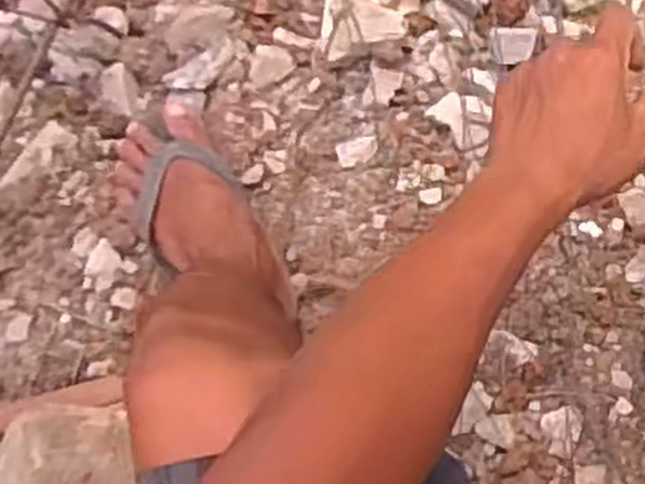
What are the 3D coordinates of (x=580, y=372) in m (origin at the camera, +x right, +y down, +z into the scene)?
(0.240, 0.121, 0.804)

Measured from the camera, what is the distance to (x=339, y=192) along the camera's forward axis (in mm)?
915

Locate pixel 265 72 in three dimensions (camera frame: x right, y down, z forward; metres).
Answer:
(-0.050, -0.172, 0.991)

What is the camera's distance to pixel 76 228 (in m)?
0.96

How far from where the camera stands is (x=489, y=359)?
836 millimetres

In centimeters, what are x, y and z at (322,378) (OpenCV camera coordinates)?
(0.1, 5.6, 37.4)

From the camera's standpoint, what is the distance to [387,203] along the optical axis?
0.90 m

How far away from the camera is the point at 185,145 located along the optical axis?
0.91 meters

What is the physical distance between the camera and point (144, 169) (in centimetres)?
91.7

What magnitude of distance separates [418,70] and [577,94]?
431 millimetres

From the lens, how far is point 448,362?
1.349 ft

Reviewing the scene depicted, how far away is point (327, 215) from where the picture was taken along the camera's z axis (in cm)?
91.1

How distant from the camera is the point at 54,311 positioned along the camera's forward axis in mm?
946

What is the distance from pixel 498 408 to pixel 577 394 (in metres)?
0.07

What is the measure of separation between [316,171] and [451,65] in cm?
17.1

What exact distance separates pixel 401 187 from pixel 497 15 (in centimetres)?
19.9
